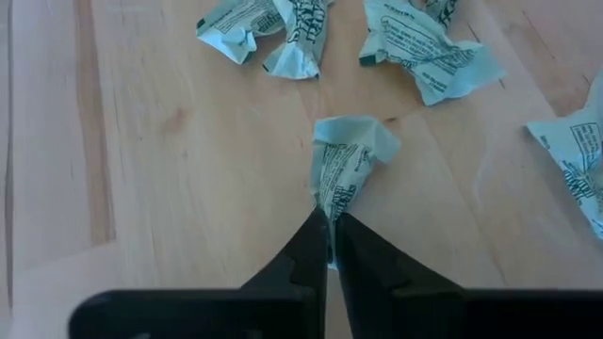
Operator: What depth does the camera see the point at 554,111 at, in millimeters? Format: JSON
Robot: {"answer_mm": 116}
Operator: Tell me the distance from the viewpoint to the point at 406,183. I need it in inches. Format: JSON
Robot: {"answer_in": 4}
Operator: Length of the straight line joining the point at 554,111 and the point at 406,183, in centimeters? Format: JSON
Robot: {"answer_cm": 6}
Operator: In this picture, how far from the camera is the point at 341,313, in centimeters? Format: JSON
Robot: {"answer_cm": 10}
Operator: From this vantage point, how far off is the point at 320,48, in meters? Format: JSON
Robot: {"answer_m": 0.13}
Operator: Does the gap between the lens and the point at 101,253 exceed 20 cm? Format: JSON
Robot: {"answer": false}
